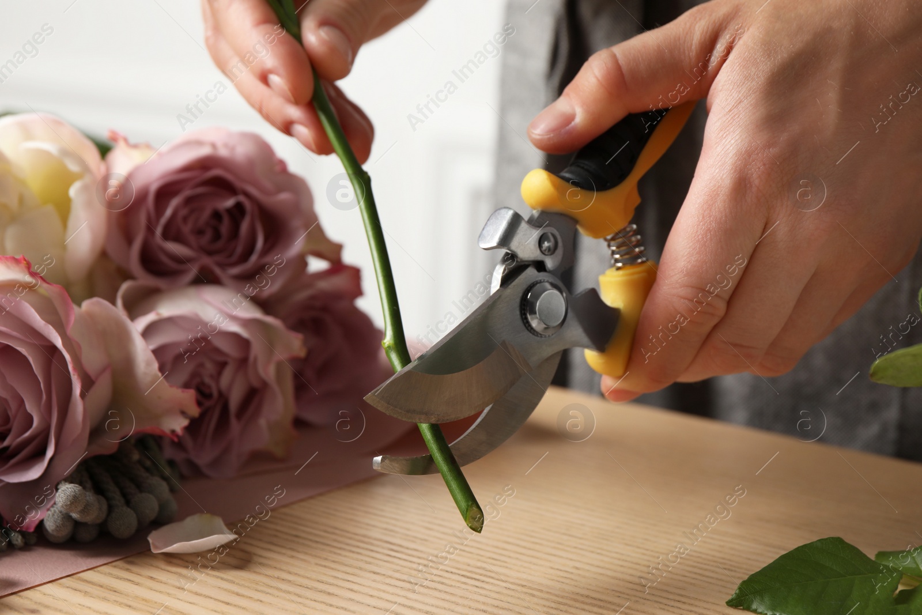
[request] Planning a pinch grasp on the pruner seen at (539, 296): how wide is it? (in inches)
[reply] 2.1
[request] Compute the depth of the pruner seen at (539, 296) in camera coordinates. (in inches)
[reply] 13.3
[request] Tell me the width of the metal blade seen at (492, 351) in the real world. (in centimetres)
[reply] 2.2
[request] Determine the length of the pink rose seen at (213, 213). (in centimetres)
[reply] 7.2
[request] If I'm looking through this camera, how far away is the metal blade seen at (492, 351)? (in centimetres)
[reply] 32.6
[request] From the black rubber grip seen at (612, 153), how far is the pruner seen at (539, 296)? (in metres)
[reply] 0.052
